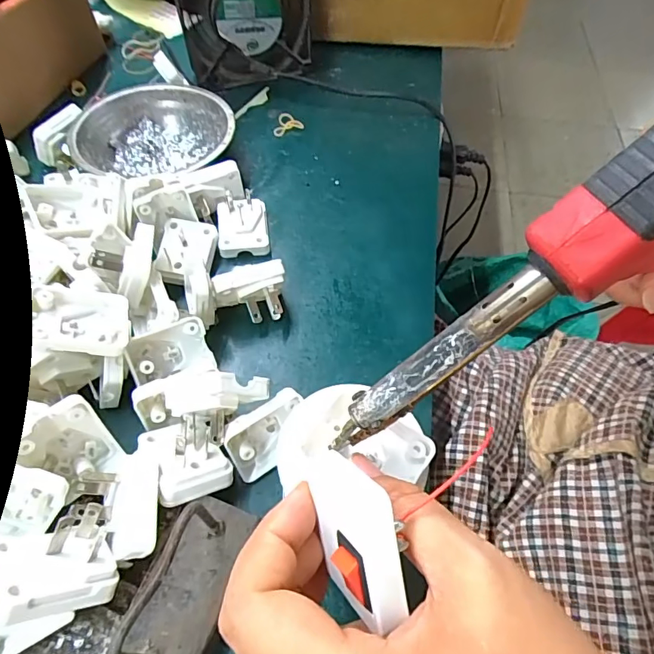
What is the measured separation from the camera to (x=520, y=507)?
1.047ft

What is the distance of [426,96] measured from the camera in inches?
17.89

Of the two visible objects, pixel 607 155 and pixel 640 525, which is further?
pixel 607 155

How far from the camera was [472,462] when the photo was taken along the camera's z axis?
1.014 ft

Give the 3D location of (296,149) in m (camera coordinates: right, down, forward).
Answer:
(-0.027, -0.159, 0.421)

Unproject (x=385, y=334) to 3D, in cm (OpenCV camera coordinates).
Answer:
(3.9, 0.5, 31.8)

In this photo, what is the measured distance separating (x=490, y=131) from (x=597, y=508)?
1.626 m

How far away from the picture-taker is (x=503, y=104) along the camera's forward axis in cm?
161.5

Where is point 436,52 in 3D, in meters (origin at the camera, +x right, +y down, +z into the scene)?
(0.120, -0.302, 0.514)

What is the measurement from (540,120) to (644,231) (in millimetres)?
1776

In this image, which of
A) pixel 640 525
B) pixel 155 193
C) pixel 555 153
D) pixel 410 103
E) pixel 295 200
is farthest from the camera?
pixel 555 153

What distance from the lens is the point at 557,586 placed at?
27.0 cm

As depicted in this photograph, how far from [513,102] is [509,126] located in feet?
0.261

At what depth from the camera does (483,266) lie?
0.799 meters

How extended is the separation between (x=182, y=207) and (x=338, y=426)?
21.8 centimetres

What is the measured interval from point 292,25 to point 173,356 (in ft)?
1.321

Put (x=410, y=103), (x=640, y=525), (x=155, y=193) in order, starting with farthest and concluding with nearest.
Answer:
(x=410, y=103), (x=155, y=193), (x=640, y=525)

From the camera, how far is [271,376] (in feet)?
0.984

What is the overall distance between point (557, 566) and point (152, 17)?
667mm

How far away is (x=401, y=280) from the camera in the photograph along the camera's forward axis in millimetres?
343

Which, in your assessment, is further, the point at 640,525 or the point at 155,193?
the point at 155,193

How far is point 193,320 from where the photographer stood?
0.286 m
